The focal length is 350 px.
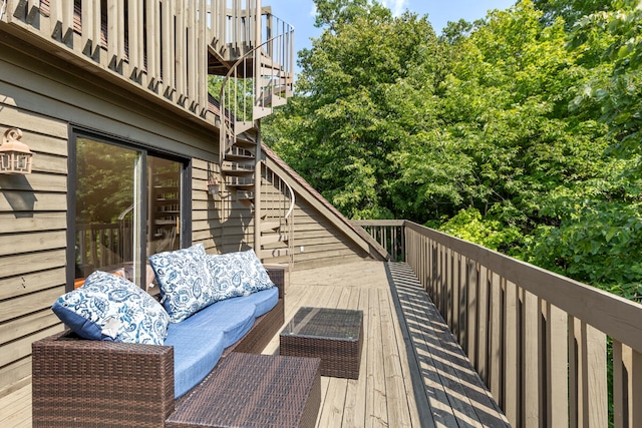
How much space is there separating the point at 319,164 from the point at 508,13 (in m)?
6.28

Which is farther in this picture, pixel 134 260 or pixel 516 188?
pixel 516 188

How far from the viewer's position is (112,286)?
1786mm

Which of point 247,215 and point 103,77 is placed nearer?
point 103,77

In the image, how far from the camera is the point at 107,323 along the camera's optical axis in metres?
1.59

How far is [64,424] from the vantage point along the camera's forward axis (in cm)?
148

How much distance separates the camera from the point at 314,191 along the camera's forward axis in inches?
284

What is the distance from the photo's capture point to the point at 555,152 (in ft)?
22.2

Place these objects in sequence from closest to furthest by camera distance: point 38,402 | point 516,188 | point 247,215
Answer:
point 38,402 < point 247,215 < point 516,188

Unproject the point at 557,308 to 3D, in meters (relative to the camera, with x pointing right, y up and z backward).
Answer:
(0.94, -0.37, -1.38)

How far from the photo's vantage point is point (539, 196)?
22.8ft

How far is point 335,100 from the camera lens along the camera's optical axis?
10828 millimetres

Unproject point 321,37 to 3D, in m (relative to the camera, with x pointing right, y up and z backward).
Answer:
(0.02, 6.15, -12.13)

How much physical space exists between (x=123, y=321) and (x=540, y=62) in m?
8.88

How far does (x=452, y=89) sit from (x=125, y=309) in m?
8.38

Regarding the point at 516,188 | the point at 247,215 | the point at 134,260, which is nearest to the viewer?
the point at 134,260

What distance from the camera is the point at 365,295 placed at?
4.52 meters

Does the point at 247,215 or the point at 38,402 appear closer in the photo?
the point at 38,402

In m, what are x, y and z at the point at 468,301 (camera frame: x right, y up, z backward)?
(1.09, -0.64, -2.56)

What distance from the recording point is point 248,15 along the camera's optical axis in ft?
16.2

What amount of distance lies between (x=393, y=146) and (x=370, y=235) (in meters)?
3.60

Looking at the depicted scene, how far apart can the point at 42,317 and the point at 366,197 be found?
875 cm

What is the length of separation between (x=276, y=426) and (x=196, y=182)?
12.3ft
